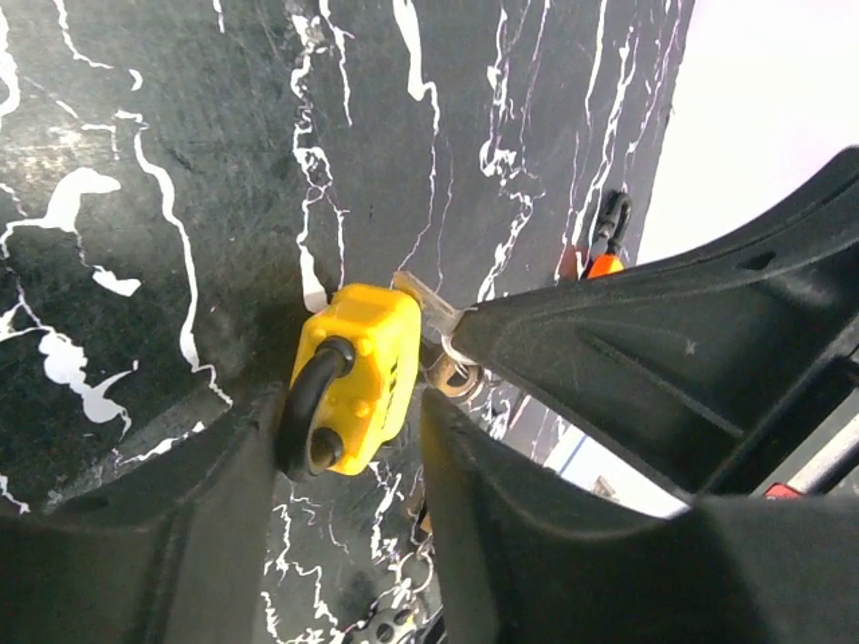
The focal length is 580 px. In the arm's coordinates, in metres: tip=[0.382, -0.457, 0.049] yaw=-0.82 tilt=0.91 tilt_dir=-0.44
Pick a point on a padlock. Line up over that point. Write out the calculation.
Padlock: pixel (356, 376)
Spot straight below the gripper: (341, 393)
Offset right in the picture ≈ 0.005 m
Offset up in the picture ≈ 0.002 m
Picture right, in the arm's axes = (cos(yaw), sin(yaw)) = (cos(-0.82), sin(-0.82)) = (0.682, -0.731)
Picture up, in the arm's axes = (-sin(yaw), cos(yaw)) = (0.731, 0.682)
Move = offset right × picture right + offset up × picture up = 0.005 × (0.682, -0.731) + 0.002 × (0.731, 0.682) = (0.005, -0.002) m
New position = tip + move = (0.382, -0.457) + (0.005, -0.002) = (0.387, -0.459) m
Length of the move = √(0.005² + (-0.002)²) = 0.005 m
Lined up to begin with (within 0.02 m)? 0.005 < 0.02, so yes
